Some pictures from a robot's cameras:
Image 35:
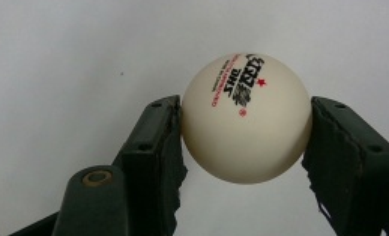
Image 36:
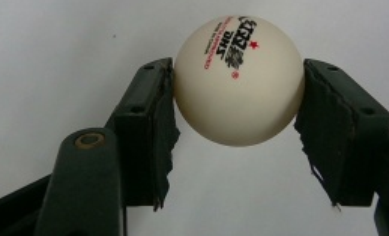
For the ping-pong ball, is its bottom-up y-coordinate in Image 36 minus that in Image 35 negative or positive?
positive
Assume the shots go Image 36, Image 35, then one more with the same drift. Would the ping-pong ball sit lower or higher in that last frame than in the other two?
lower
